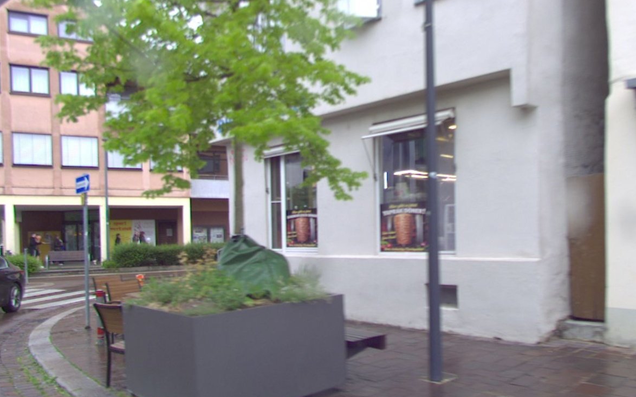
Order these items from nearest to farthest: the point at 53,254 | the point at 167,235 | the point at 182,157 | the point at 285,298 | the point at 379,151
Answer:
the point at 285,298, the point at 379,151, the point at 53,254, the point at 182,157, the point at 167,235

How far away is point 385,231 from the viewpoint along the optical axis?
8427 millimetres

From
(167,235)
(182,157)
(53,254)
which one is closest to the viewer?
(53,254)

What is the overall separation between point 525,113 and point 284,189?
5.01 meters

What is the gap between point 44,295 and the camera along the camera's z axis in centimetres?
1753

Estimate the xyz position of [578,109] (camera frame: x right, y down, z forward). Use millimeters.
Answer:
(3460, -1154, 6986)

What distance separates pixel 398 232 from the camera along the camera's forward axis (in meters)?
8.16

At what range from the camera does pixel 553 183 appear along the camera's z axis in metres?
6.56

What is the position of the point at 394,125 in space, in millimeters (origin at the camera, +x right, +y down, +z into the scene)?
(1151, -1065, 8126)

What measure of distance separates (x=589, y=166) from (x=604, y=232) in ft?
3.68

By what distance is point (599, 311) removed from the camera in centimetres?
640

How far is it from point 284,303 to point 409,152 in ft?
15.3

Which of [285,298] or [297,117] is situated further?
[285,298]

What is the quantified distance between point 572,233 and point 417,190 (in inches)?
98.8

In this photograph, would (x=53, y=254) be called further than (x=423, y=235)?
Yes

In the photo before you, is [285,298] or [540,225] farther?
[540,225]

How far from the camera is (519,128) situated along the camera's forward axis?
6.69 m

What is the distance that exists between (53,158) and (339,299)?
26523 millimetres

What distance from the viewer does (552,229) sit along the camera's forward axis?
6489 mm

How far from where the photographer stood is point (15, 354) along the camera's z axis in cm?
821

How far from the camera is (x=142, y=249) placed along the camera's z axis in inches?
1087

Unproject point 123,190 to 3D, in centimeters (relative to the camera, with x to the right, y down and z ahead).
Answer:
(-987, -34, 2889)

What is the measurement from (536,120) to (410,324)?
3.27 metres
